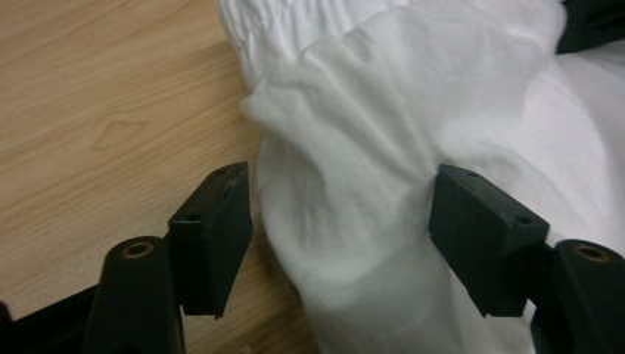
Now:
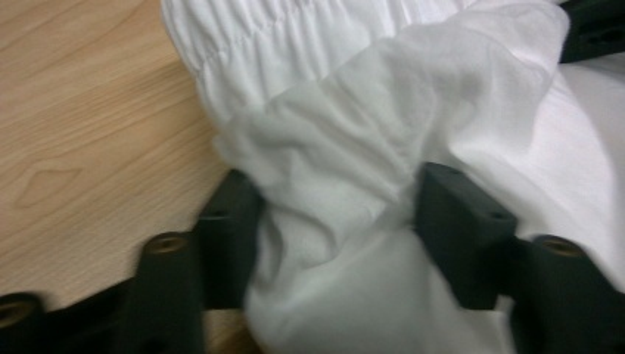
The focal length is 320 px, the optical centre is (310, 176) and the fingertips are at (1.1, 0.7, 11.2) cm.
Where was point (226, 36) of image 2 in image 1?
[268, 7]
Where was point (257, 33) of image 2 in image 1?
[293, 4]
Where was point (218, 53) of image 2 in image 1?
[261, 22]
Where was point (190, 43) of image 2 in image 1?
[239, 18]
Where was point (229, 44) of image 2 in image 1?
[270, 14]
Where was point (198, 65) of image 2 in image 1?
[243, 36]
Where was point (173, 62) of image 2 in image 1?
[226, 41]
